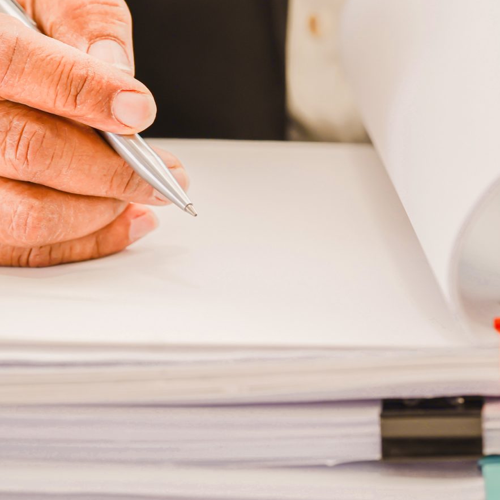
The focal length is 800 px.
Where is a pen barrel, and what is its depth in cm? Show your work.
Pixel: (147, 166)
Opposite edges: (100, 131), (188, 204)
Size in the image = √((188 − 100)² + (204 − 131)²) = 114 px
Actual size ≈ 3.2 cm
Depth = focal length × actual size / size in the image = 800 × 3.2 / 114 = 22.5 cm
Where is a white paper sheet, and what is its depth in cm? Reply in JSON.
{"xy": [266, 278], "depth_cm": 21.1}
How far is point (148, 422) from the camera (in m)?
0.181
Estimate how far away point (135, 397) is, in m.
0.177
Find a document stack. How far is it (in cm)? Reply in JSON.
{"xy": [313, 408], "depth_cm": 17.9}
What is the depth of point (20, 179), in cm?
23.0
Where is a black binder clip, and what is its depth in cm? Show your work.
Pixel: (433, 428)
Opposite edges: (381, 430), (483, 426)
Size in the image = √((483 − 381)² + (430 − 426)²) = 102 px
Actual size ≈ 2.2 cm
Depth = focal length × actual size / size in the image = 800 × 2.2 / 102 = 17.3 cm
